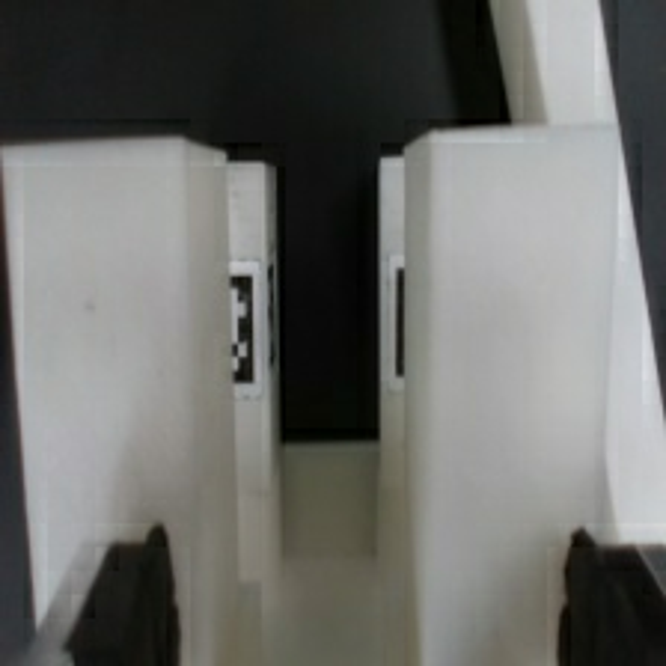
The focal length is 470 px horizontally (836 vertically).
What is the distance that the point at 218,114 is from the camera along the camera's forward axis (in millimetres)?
173

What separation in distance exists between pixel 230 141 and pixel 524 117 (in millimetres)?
104

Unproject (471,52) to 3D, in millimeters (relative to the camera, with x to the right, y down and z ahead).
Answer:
(48, -56, 170)

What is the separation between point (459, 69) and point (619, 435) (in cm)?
8.8

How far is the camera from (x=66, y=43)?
0.172 m

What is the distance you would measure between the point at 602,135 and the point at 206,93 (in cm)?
13.6

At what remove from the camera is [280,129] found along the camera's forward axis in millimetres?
173

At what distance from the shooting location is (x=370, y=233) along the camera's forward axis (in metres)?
0.176

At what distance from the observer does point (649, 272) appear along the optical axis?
176mm

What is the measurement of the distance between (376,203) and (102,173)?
4.45 inches

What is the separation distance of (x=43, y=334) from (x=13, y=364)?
129 millimetres

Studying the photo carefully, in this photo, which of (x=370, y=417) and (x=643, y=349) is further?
(x=370, y=417)

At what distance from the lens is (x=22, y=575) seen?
0.189m

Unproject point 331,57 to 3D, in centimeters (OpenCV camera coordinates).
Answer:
(-0.2, -5.5, 17.1)

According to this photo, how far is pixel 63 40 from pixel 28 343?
12.1 cm

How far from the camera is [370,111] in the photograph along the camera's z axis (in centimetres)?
17.3

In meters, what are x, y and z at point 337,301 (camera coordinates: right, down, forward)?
(0.000, -0.006, 0.178)

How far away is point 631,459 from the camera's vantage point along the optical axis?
152 millimetres

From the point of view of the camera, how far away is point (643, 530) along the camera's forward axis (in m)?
0.154

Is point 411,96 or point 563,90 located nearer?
point 563,90
